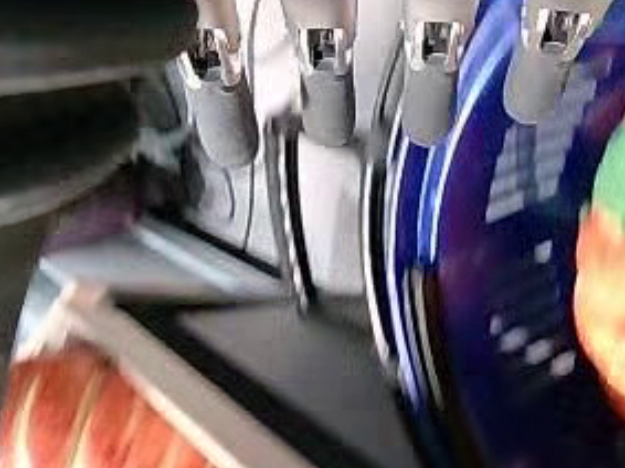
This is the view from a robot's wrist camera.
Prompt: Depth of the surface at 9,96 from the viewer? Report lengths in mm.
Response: 56 mm

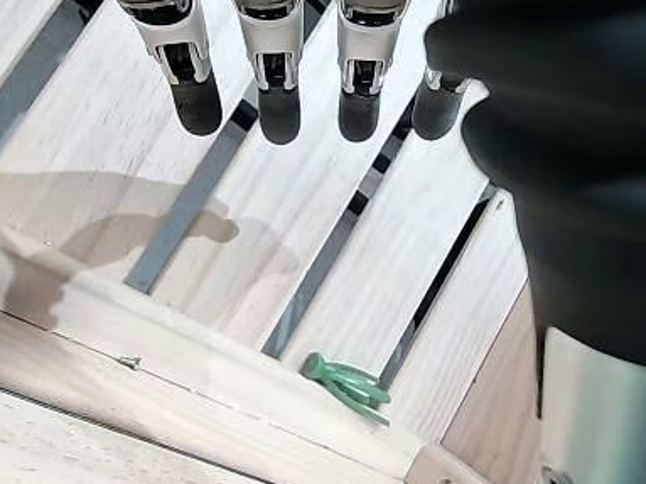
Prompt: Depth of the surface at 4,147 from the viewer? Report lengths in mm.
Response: 191 mm

